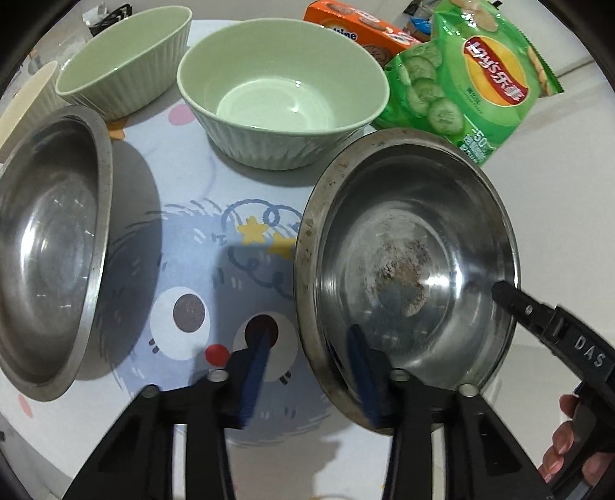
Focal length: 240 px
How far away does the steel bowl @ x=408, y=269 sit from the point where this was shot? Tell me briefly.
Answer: The range from the camera to the steel bowl @ x=408, y=269 is 6.5 inches.
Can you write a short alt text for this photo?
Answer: A gripper reaches over a table with metal bowls, pale green bowls and snack packaging.
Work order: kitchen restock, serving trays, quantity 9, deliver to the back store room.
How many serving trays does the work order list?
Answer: 9 trays
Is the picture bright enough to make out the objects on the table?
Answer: Yes, it's bright enough
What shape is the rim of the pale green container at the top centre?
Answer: Its rim is round, looking like an oval from this angle.
